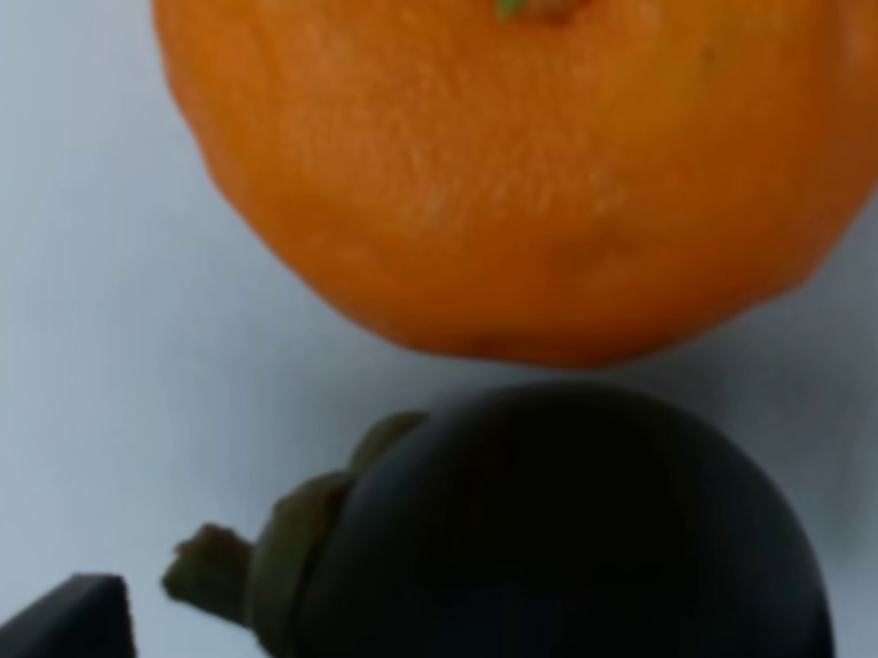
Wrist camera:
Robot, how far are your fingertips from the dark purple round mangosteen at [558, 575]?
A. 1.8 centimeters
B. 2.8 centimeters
B. 2.8 centimeters
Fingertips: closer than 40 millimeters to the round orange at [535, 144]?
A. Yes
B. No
B. No
